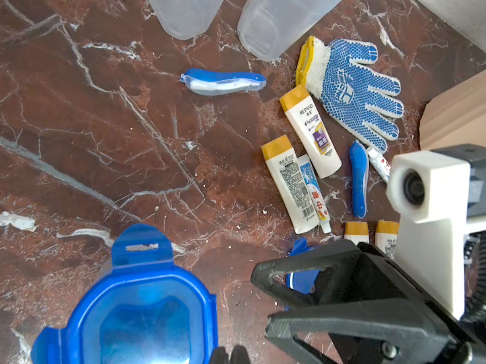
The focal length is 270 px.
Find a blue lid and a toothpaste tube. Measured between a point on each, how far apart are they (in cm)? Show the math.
Blue lid: pixel (110, 346), depth ≈ 13.8 cm
Toothpaste tube: pixel (303, 161), depth ≈ 37.2 cm
Gap across the image ≈ 20.9 cm
Depth gap = 37.2 - 13.8 = 23.4 cm
Distance = √(gap across the image² + depth gap²) = √(20.9² + 23.4²) = 31.4 cm
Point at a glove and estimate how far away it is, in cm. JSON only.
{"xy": [354, 91], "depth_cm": 40.7}
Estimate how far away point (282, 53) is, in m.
0.37
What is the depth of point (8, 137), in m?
0.24
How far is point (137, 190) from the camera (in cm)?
28.8
